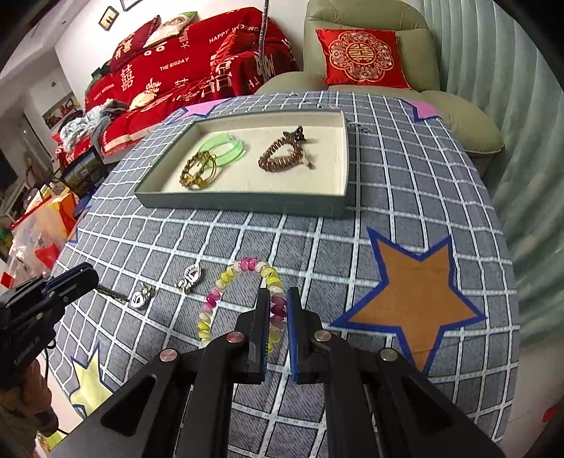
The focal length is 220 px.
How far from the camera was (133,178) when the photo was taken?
0.359 meters

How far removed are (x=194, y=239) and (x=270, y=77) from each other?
98.1 cm

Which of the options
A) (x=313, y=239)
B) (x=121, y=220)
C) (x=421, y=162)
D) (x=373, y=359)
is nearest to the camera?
(x=373, y=359)

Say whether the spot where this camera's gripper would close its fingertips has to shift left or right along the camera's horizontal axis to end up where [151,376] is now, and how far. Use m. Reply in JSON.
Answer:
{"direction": "left", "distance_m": 0.040}

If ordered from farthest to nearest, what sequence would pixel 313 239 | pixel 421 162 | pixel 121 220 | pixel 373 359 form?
1. pixel 121 220
2. pixel 421 162
3. pixel 313 239
4. pixel 373 359

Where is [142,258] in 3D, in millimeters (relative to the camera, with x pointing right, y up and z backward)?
(-170, -22, -238)

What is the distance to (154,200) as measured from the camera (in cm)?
26.3

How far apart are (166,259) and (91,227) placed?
243mm

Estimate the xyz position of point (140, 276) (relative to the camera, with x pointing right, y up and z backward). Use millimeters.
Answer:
(-164, -43, -223)

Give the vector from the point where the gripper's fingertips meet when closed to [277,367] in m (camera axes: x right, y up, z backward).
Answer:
(0.000, -0.064, -0.022)

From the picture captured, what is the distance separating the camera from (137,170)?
0.373m

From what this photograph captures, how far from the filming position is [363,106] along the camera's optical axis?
1.208 feet

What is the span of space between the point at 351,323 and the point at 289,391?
0.074 m

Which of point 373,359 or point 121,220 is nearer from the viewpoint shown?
point 373,359

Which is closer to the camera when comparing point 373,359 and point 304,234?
point 373,359

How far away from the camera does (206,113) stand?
1.548ft

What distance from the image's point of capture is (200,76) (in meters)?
1.183

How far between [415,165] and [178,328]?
358 mm

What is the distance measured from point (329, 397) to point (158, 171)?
0.365 metres

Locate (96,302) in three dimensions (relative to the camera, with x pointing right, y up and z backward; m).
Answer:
(-0.245, -0.084, -0.212)

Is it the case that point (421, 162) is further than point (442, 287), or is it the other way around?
point (421, 162)

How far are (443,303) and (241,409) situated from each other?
0.650ft

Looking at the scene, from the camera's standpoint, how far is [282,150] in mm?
299

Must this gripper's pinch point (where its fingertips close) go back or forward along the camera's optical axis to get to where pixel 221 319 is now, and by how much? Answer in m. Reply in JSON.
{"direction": "forward", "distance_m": 0.053}

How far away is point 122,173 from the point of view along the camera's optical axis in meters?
0.388

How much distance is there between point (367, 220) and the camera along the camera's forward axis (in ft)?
0.695

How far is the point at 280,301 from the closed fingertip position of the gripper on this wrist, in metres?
0.006
